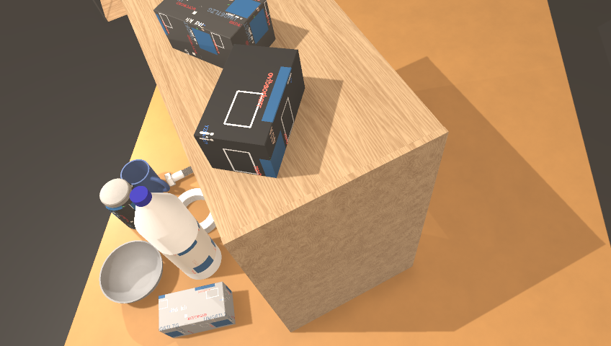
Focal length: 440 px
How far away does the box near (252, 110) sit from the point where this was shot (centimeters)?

46.0

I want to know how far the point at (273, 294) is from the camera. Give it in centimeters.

64.6

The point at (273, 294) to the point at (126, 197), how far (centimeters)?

44.7

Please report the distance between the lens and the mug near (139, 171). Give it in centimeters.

105.0

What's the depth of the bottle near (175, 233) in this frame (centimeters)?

75.2

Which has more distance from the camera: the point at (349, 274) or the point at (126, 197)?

point at (126, 197)

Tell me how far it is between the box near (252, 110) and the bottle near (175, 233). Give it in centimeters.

37.6

